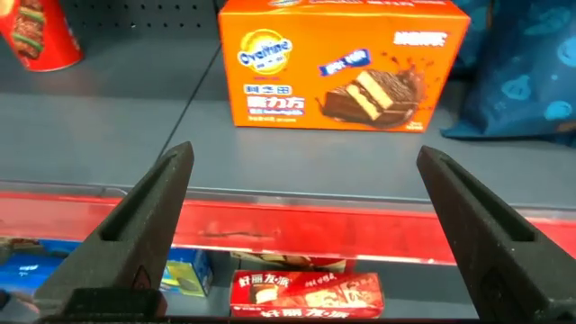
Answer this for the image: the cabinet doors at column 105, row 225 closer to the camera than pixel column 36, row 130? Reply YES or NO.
This photo doesn't show any cabinet doors.

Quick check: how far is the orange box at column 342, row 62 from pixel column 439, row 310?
56.4 cm

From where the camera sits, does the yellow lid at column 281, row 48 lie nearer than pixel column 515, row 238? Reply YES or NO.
The camera can't see the yellow lid from here.

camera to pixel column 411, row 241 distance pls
21.9 cm

